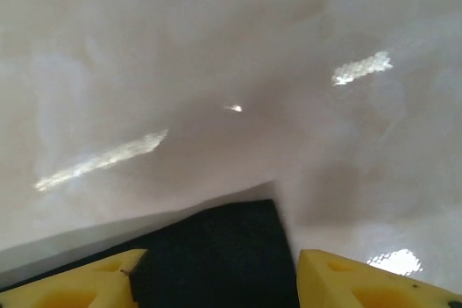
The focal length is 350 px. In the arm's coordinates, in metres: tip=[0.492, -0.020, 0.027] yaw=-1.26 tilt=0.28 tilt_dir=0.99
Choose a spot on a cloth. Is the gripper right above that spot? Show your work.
Cloth: at (223, 247)
Going straight down, the gripper lands at: (232, 240)
Offset right in the image ≈ -0.003 m
Offset up in the image ≈ -0.003 m
Image right, in the arm's axes = (cos(yaw), sin(yaw)) = (cos(-1.26), sin(-1.26)) = (0.306, -0.952)
Image up, in the arm's axes = (-sin(yaw), cos(yaw)) = (0.952, 0.306)
Move = offset right × image right + offset up × image up = -0.003 × (0.306, -0.952) + (-0.003) × (0.952, 0.306) = (-0.004, 0.002) m
Goal = tip + move = (0.492, -0.020) + (-0.004, 0.002) = (0.488, -0.018) m
Distance to move = √((-0.004)² + 0.002²) = 0.004 m
Lined up (within 0.02 m)? 0.004 < 0.02, so yes
